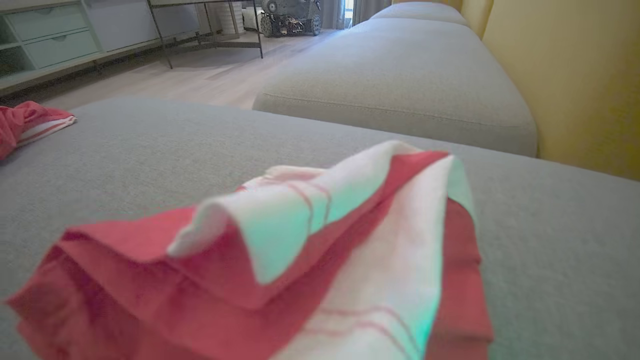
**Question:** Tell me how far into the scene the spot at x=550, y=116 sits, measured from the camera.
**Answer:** 416 mm

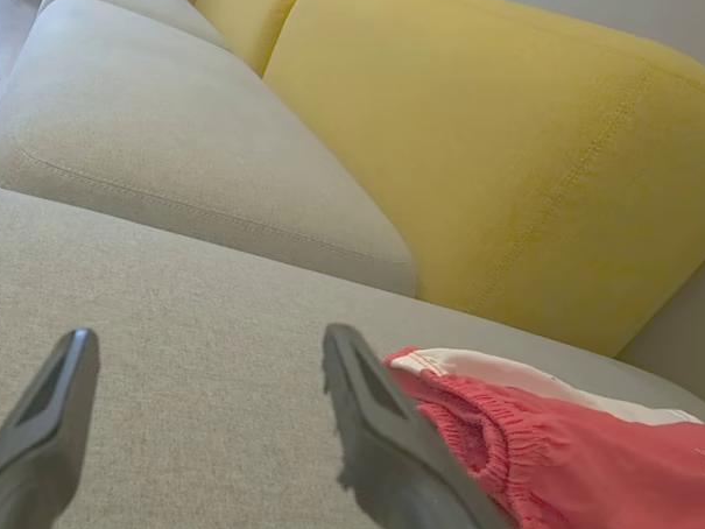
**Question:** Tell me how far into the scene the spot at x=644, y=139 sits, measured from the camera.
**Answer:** 728 mm

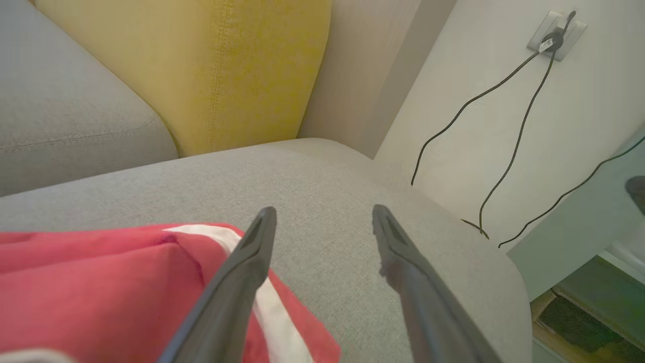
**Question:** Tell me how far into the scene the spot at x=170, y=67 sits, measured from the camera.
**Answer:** 434 mm

